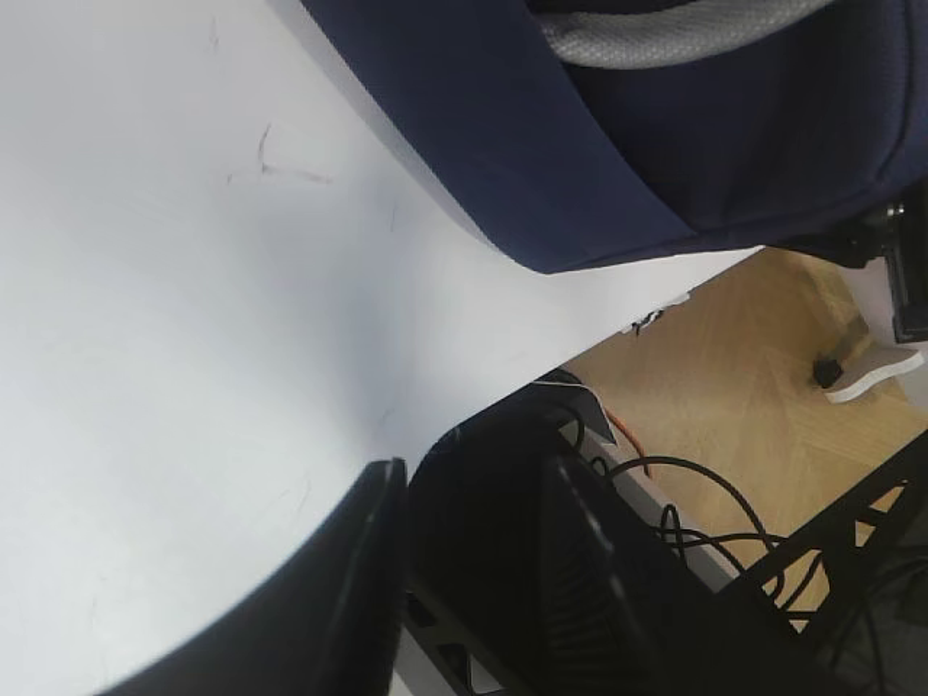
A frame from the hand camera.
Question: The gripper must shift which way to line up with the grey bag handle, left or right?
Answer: right

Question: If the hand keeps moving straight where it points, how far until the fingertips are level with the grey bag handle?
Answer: 11.6 cm

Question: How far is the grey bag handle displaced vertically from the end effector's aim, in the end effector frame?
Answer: up: 7.8 cm

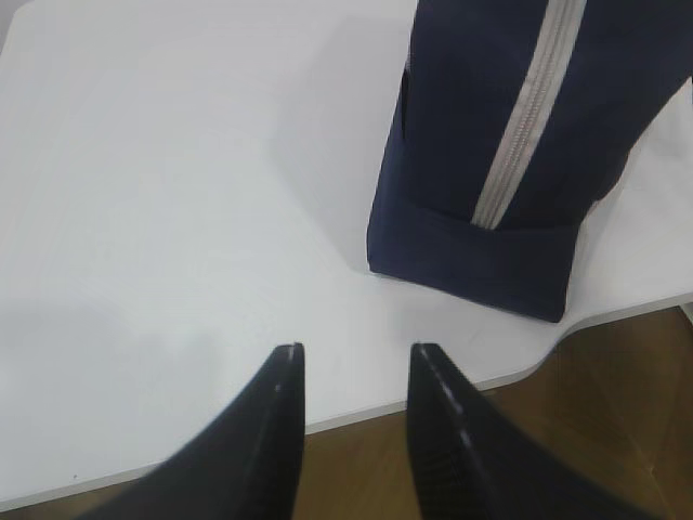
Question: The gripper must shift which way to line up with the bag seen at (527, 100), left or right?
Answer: right

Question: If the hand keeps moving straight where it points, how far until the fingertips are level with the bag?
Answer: 14.4 cm

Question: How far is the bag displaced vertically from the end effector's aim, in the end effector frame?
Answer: up: 4.6 cm

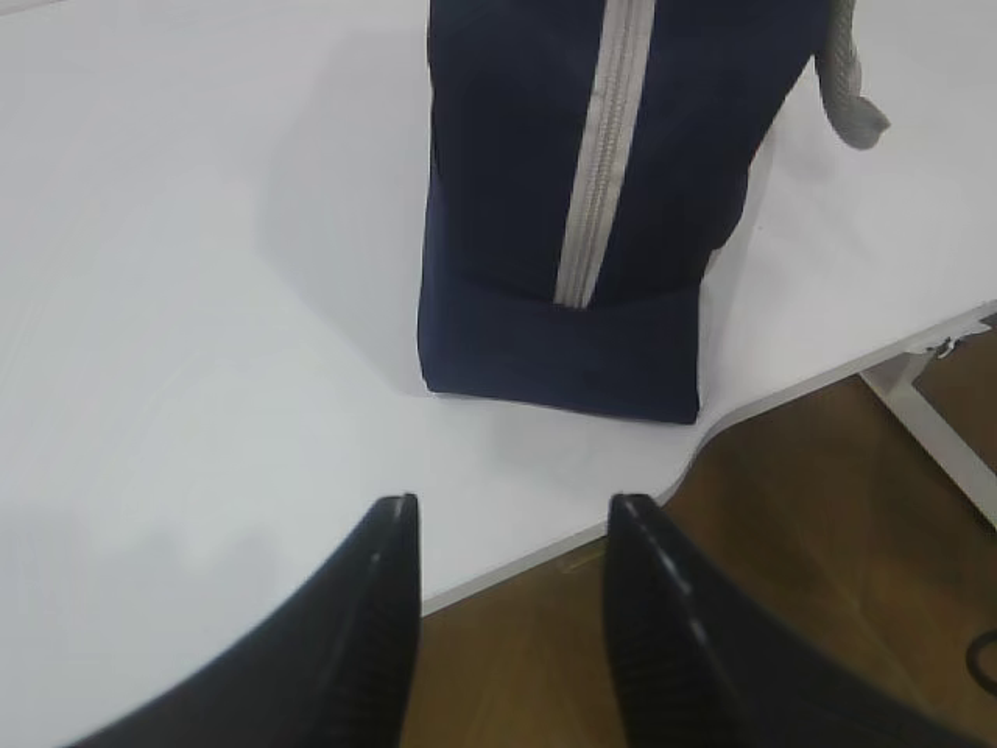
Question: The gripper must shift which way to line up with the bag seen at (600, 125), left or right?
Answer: right

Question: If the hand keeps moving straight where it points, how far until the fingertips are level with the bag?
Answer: 15.4 cm

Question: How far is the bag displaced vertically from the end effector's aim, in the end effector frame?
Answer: up: 5.1 cm

